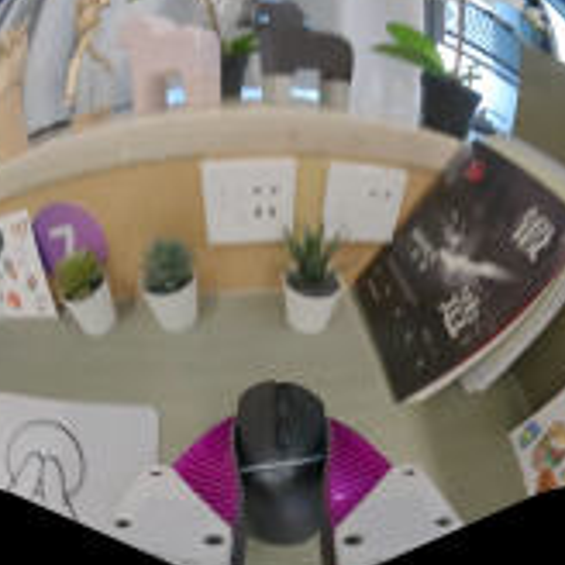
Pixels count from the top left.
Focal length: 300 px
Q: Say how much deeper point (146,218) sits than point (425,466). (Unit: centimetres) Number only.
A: 7.9
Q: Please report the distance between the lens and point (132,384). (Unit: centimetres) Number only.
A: 25.3
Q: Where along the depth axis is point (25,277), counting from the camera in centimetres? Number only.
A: 27.7
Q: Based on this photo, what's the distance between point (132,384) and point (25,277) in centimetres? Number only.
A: 21.4
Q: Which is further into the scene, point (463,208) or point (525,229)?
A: point (463,208)
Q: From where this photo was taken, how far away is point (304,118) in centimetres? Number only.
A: 24.2
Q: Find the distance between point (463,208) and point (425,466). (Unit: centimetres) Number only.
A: 24.1
